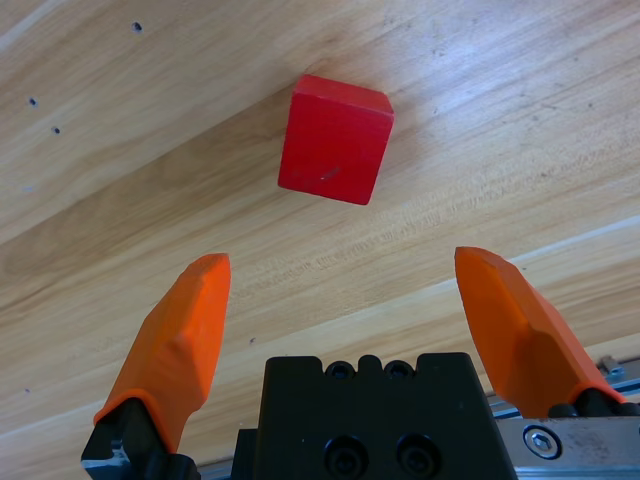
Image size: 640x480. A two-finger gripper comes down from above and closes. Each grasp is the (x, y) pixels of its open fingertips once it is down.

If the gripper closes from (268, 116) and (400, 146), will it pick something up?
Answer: Yes

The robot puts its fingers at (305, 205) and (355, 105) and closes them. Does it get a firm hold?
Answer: No

